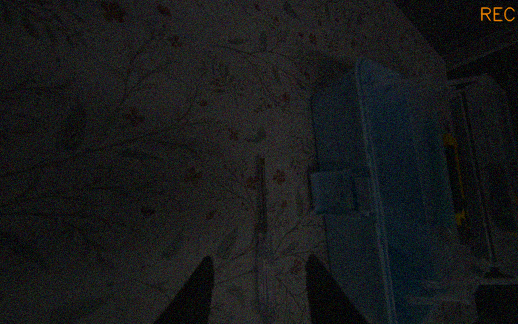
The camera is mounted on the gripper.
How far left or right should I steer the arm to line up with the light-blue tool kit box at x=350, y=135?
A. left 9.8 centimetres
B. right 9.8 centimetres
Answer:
B. right 9.8 centimetres
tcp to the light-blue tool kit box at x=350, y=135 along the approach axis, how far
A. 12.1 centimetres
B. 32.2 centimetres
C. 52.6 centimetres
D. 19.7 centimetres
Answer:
A. 12.1 centimetres
